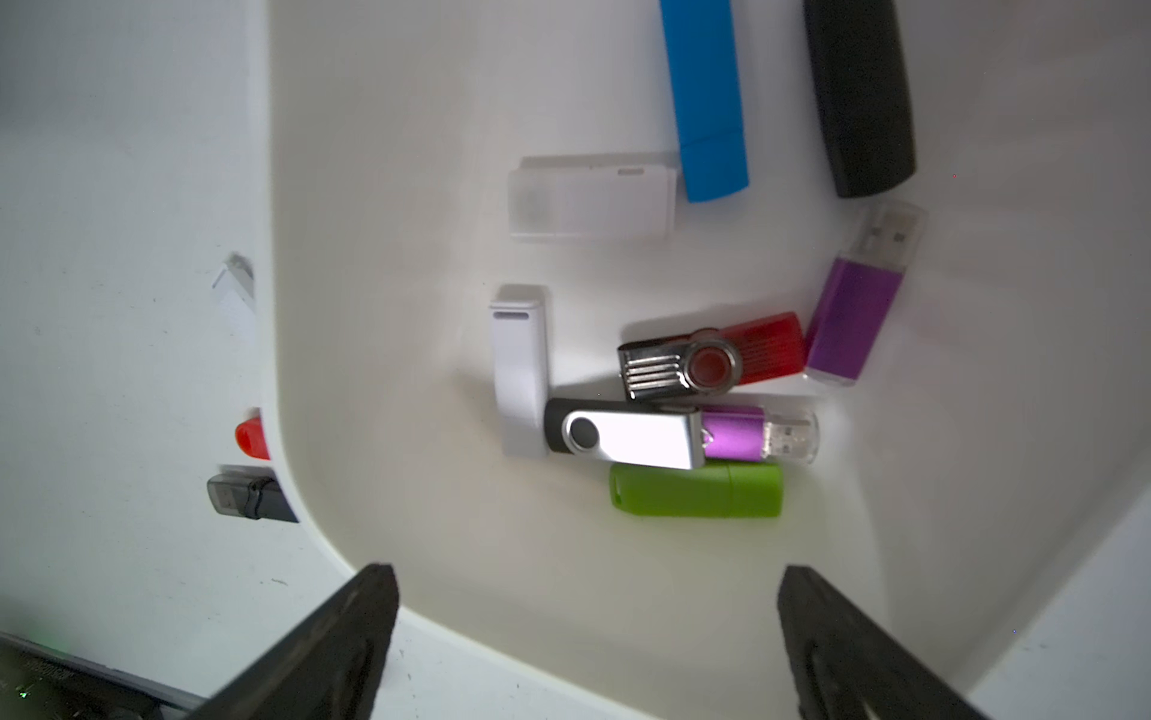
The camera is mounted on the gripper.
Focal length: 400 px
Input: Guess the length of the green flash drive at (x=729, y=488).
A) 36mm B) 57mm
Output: B
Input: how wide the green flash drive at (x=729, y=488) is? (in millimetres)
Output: 16mm
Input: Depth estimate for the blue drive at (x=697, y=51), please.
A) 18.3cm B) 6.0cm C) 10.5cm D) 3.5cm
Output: C
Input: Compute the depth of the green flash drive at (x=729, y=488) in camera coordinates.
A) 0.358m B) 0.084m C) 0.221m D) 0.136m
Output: D
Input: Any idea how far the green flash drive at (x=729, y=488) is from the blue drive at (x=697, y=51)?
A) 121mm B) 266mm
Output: A
